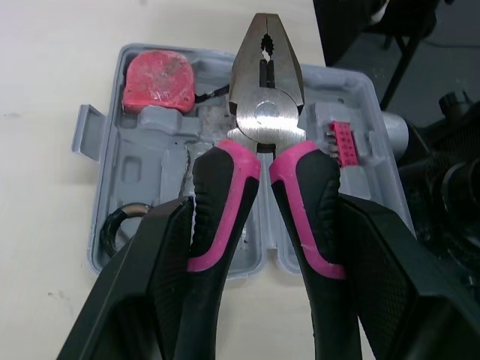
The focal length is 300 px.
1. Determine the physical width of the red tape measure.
58 millimeters.
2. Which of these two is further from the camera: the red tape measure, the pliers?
The red tape measure.
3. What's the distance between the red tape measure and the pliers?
184 millimeters.
